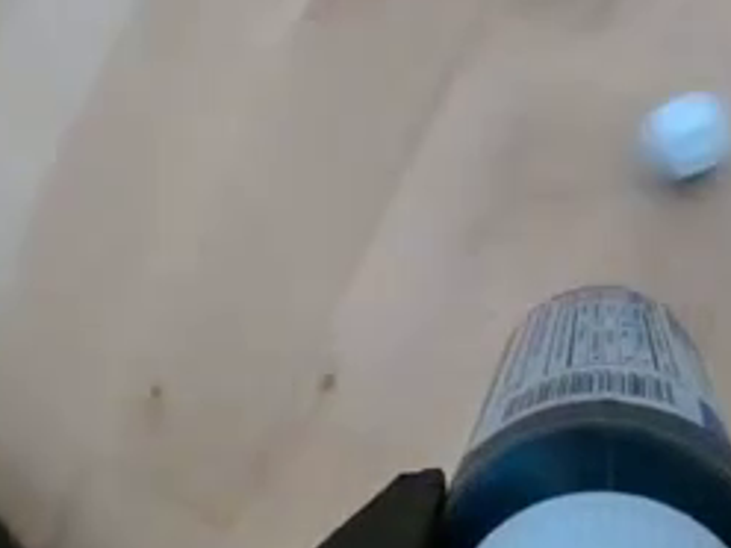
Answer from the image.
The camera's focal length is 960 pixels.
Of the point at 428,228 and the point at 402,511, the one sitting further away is the point at 428,228.
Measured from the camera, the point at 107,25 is 29.5 cm away.
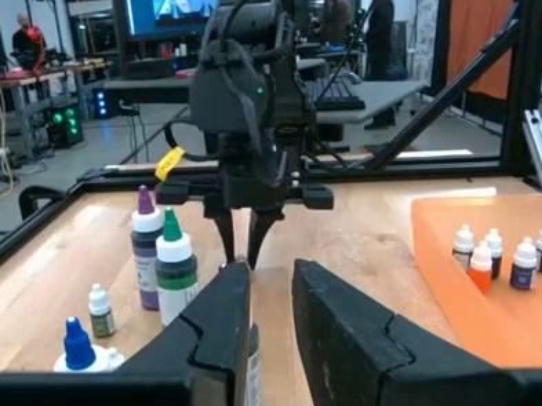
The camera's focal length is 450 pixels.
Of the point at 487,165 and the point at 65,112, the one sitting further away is the point at 65,112.
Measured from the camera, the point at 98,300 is 37.8 cm away.
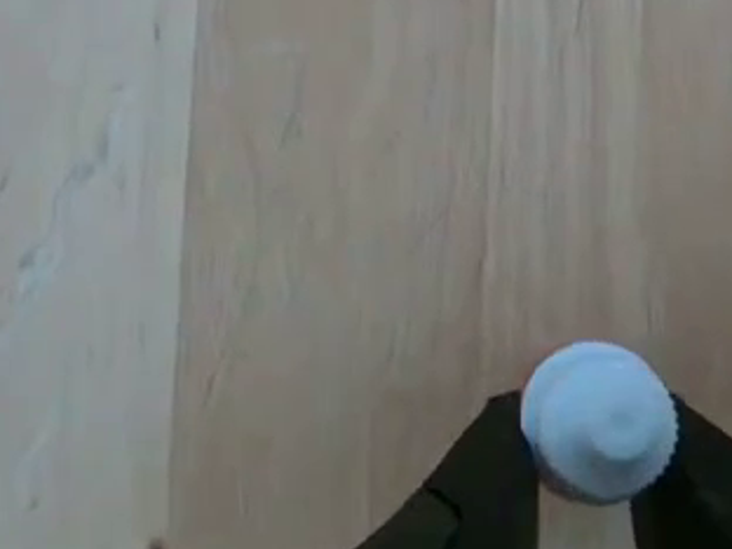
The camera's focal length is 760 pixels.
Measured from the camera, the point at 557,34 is 11.7 cm away.
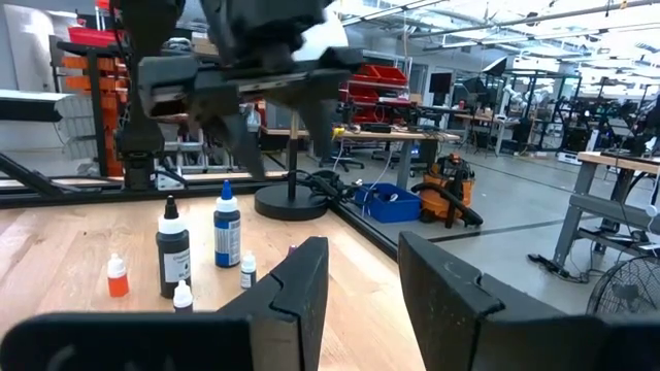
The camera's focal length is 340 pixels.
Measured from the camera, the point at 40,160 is 349.6 cm away.
